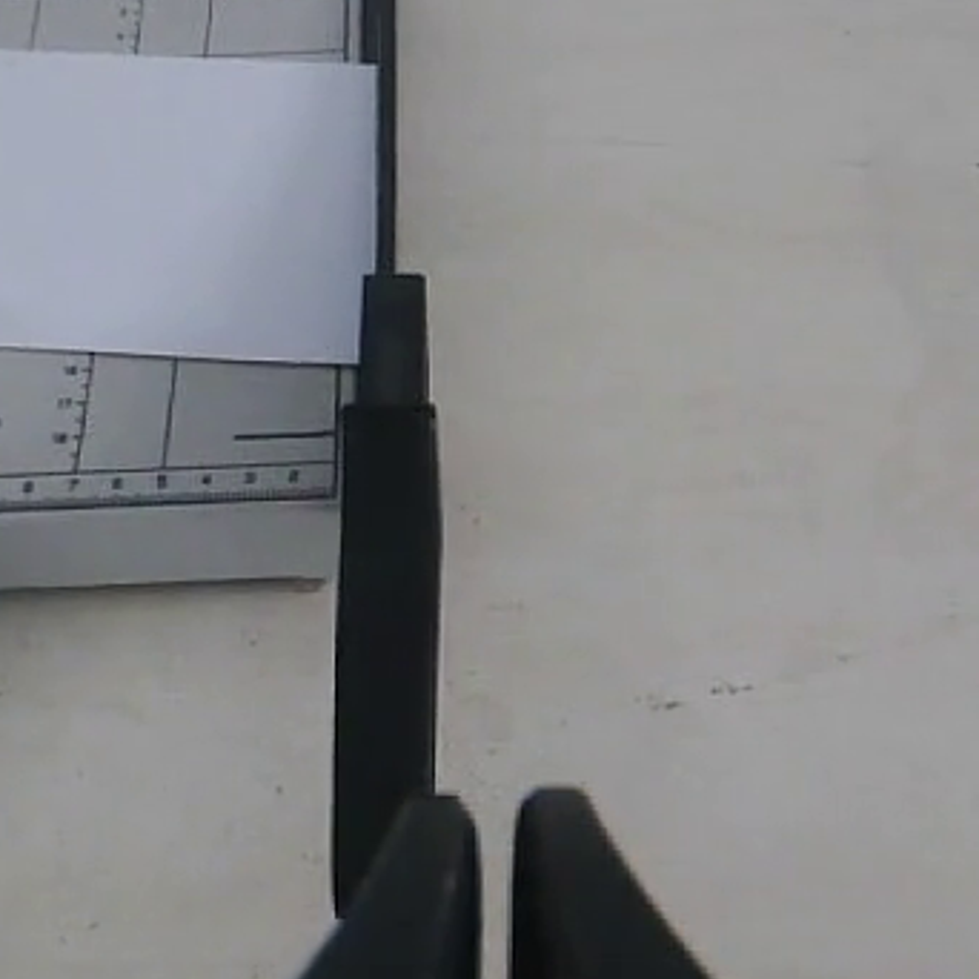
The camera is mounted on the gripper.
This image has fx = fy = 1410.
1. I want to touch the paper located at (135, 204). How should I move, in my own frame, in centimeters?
The fingertips need to go 9 centimetres left, 2 centimetres up and 28 centimetres forward.
